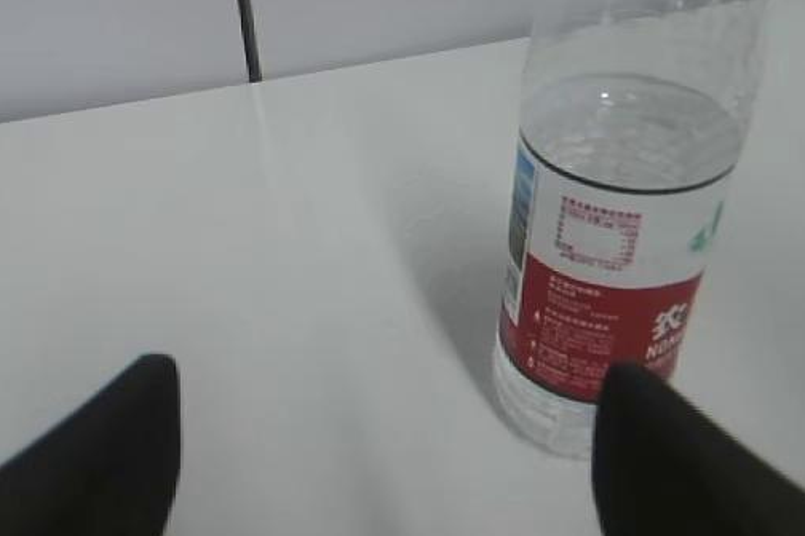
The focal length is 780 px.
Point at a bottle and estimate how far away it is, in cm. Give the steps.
Location: (641, 78)
Opposite edges: (521, 113), (735, 159)
Size in the image = sqrt((735 - 521)**2 + (159 - 113)**2) = 219 px
Real size ~ 5.8 cm
Distance from the camera = focal length * real size / size in the image = 780 * 5.8 / 219 = 20.7 cm
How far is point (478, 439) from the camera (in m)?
0.28
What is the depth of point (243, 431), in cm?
28.4
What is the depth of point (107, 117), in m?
0.47
